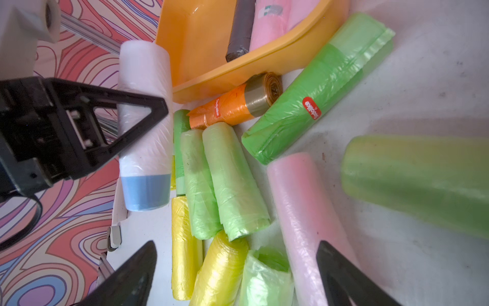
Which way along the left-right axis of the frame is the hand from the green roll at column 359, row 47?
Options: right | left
left
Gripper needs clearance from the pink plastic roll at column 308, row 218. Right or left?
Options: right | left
left
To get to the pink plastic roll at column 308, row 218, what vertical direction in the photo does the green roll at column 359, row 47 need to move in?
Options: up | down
down
